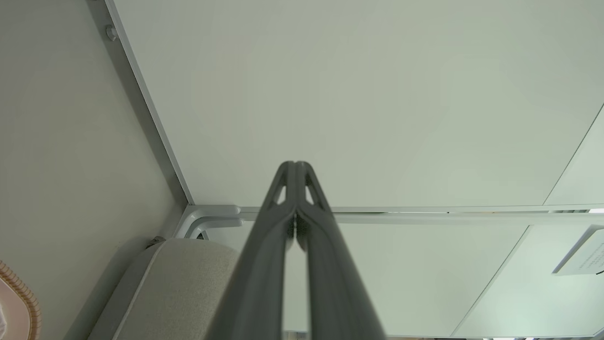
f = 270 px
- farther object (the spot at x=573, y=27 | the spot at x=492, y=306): The spot at x=492, y=306.
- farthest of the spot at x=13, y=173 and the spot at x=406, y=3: The spot at x=406, y=3.
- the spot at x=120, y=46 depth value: 29 inches.
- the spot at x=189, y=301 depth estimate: 24 inches.
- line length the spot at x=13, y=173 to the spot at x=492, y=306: 62 inches.
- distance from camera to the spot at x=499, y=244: 36 inches.
